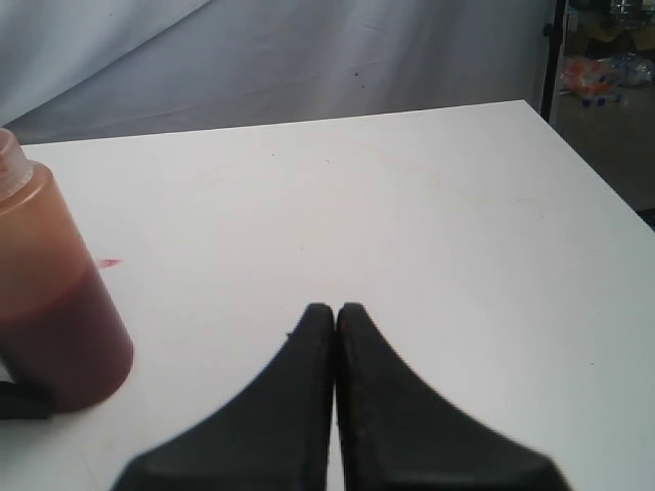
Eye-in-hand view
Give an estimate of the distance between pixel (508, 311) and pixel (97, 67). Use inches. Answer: 41.0in
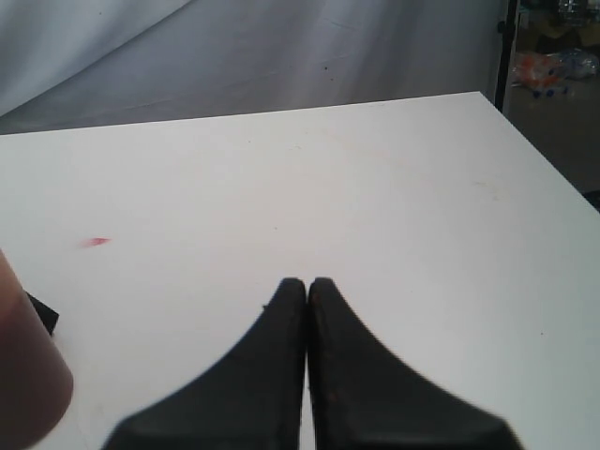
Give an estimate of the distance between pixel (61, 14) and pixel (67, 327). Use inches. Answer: 36.7in
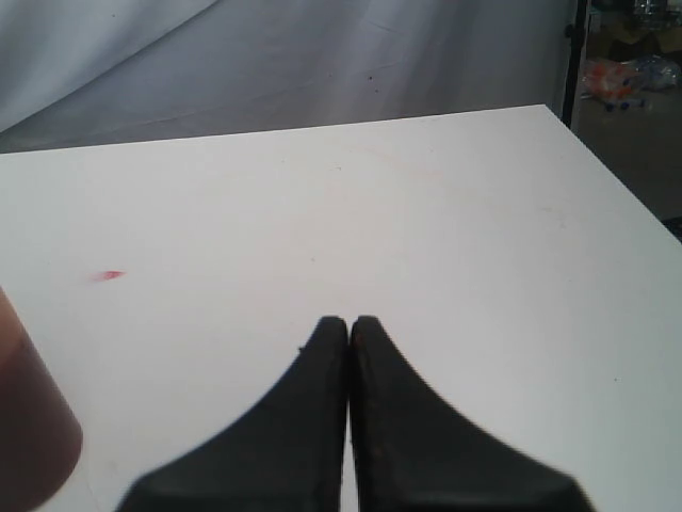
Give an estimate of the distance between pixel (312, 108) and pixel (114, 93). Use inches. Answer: 16.5in
